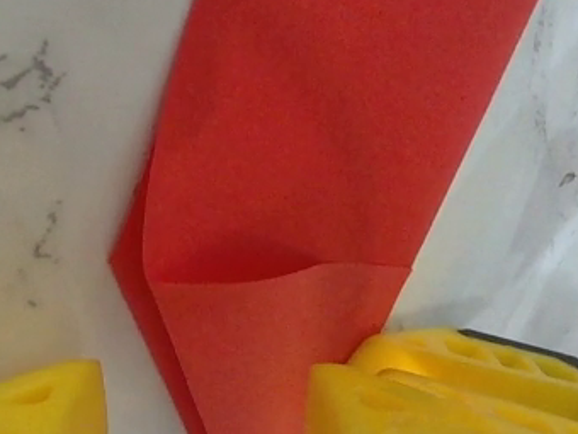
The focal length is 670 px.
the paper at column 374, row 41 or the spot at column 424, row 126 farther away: spot at column 424, row 126
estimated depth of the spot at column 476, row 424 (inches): 3.0
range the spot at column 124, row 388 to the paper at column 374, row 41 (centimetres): 7.1
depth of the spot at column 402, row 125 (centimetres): 13.7
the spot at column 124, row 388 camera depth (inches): 4.0
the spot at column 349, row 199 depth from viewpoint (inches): 5.2
